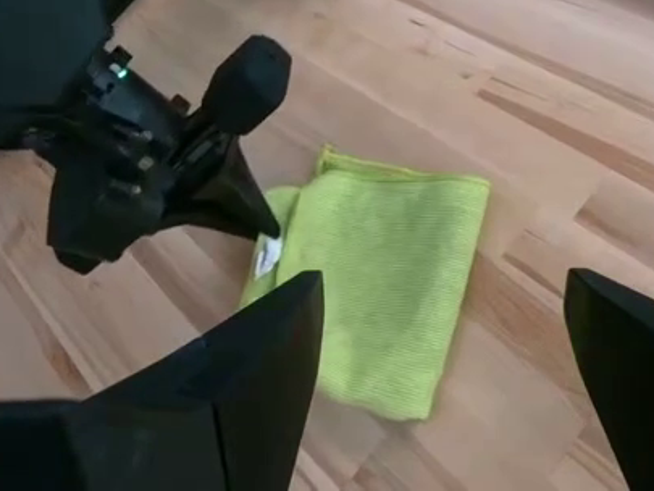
Operator: How far ahead, along the approach direction, is the white tag at <270, 251> from the gripper fingers? Give it in mm.
Robot: approximately 247 mm
Operator: left or right to line up w/ the cloth at <381, 222>?
Robot: left
Operator: what's the forward distance to the cloth at <381, 222> from the fingertips along the approach axis
Give it in mm.
Robot: approximately 251 mm
Operator: Estimate the left/right move needed to align the gripper with the white tag at <270, 251>. Give it in mm.
Robot: left by 106 mm
